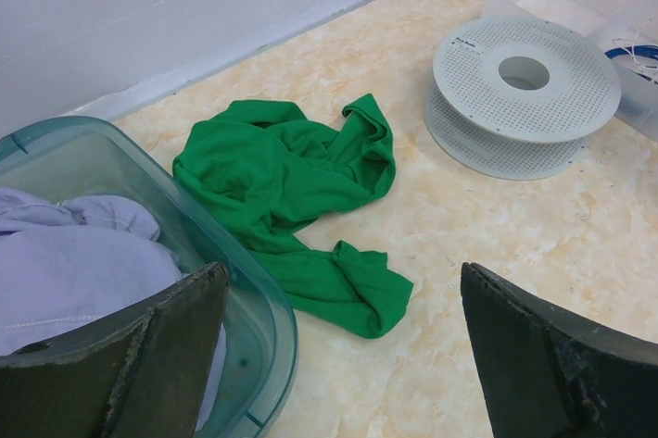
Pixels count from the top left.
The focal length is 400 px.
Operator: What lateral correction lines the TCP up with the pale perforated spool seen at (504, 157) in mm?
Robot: Approximately 181 millimeters to the right.
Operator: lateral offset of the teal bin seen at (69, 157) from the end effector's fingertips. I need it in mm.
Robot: From here, 276 millimeters to the left.
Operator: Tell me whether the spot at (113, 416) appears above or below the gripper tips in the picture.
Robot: In the picture, the spot at (113, 416) is below the gripper tips.
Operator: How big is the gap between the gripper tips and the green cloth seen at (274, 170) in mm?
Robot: Estimated at 259 millimeters.
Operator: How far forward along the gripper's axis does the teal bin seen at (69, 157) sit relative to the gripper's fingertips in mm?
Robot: 226 millimeters along the approach axis.
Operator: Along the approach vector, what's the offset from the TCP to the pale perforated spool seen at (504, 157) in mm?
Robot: Around 263 millimeters to go.
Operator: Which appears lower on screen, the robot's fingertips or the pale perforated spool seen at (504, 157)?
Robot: In the shot, the robot's fingertips appear lower than the pale perforated spool seen at (504, 157).
